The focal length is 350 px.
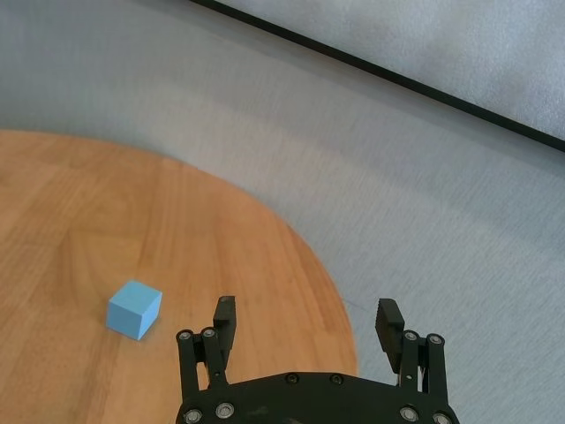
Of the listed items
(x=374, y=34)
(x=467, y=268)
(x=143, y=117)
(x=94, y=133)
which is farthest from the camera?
(x=94, y=133)

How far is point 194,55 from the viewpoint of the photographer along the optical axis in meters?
0.52

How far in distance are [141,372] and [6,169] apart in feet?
1.06

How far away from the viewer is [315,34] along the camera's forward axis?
452 millimetres

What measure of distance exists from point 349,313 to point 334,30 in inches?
17.65

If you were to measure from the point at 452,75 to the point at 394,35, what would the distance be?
0.288 feet

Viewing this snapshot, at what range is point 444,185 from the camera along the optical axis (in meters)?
0.49

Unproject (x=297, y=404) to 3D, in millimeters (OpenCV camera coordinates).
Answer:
(4, 55, 100)

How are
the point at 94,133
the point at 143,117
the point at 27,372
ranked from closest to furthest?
the point at 27,372, the point at 143,117, the point at 94,133

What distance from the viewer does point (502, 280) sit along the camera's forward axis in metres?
0.52

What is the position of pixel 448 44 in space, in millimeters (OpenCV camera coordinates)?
(202, -205, 419)

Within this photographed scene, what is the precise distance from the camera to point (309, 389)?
10.4 cm

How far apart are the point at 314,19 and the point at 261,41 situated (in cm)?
8.3

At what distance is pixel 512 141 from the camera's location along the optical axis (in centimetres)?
45.2

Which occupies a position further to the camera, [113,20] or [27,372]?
[113,20]

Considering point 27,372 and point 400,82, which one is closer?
point 27,372

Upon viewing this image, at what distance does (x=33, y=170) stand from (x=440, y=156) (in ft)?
1.75

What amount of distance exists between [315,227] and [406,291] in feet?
0.60

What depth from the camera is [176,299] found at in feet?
1.09

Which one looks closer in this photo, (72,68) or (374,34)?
(374,34)

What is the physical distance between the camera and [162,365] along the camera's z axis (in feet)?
0.89

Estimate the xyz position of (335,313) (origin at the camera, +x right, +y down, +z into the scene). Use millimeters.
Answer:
(59, 111, 391)

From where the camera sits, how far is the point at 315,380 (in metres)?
0.11
